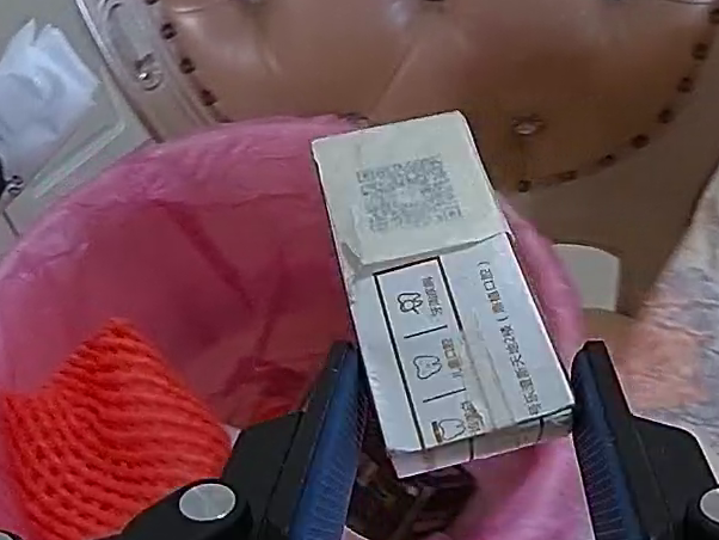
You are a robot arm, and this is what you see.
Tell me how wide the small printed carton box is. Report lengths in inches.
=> ~1.2 inches
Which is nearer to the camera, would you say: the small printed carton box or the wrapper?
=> the small printed carton box
